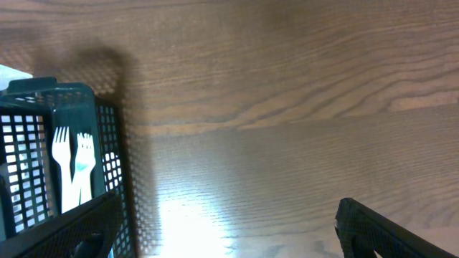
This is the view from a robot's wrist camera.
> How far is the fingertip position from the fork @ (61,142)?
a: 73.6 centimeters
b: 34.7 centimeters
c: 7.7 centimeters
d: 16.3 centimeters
b
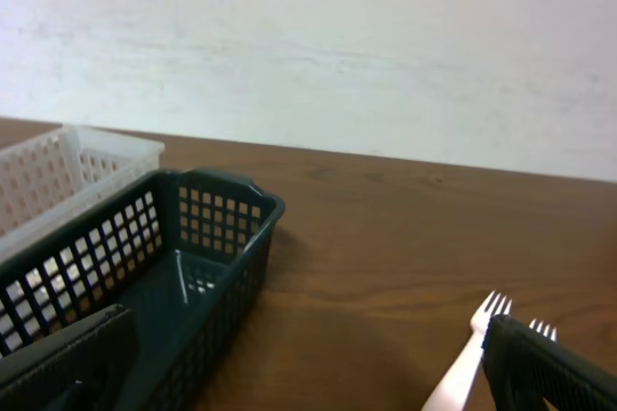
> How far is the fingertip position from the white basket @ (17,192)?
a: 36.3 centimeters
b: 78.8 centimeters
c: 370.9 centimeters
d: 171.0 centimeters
a
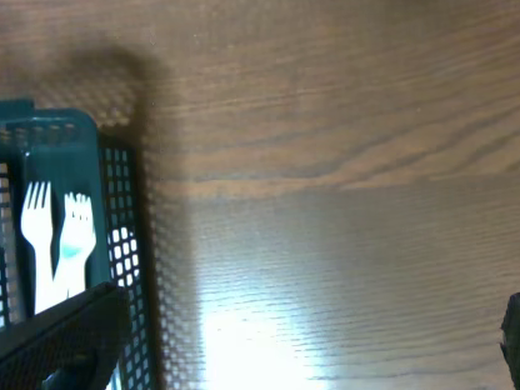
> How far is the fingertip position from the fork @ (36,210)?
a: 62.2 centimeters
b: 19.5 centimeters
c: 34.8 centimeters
c
